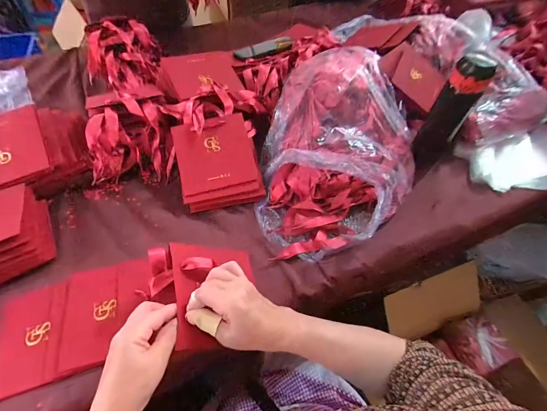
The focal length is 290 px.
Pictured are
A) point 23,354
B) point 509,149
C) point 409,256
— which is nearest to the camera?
point 23,354

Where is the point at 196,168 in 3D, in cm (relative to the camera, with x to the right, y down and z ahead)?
(-14.6, -7.0, 54.1)

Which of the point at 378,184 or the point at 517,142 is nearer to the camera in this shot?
the point at 378,184

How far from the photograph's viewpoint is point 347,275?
0.480m

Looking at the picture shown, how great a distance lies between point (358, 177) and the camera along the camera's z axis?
0.524 m

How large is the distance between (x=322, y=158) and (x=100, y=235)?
0.420m

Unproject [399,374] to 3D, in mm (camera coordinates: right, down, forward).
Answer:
(148, 198, 334)

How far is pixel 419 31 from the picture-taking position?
788 mm

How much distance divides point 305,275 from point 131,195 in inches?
14.61

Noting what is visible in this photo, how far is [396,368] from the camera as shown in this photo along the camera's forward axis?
0.346 metres

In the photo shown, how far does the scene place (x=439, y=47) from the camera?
2.436 feet

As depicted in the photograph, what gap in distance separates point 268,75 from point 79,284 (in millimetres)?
559

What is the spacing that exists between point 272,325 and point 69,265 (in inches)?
14.46

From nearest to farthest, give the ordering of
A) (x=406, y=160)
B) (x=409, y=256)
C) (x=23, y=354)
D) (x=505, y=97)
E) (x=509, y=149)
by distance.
1. (x=23, y=354)
2. (x=409, y=256)
3. (x=406, y=160)
4. (x=505, y=97)
5. (x=509, y=149)

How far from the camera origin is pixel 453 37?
0.770 m

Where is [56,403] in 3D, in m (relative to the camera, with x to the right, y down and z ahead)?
(-0.283, 0.257, 0.372)

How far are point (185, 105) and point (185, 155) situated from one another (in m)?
0.101

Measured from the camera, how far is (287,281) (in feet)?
1.550

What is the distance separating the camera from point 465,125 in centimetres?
66.0

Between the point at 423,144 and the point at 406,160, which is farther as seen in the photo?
the point at 423,144

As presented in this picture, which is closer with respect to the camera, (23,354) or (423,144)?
(23,354)

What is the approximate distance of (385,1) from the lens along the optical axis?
3.652 feet

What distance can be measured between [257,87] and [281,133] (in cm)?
17.1
